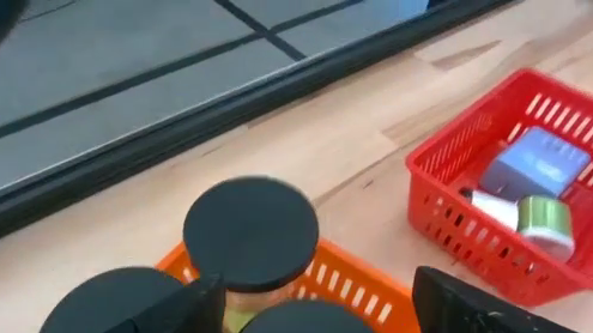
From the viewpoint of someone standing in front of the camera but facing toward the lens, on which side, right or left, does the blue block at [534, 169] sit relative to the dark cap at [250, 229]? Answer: Left
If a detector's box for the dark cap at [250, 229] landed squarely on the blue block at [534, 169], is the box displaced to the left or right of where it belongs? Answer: Right
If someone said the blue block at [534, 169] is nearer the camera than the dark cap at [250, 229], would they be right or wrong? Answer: Wrong
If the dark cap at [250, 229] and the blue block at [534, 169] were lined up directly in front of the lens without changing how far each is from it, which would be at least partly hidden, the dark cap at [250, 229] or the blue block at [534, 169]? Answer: The blue block
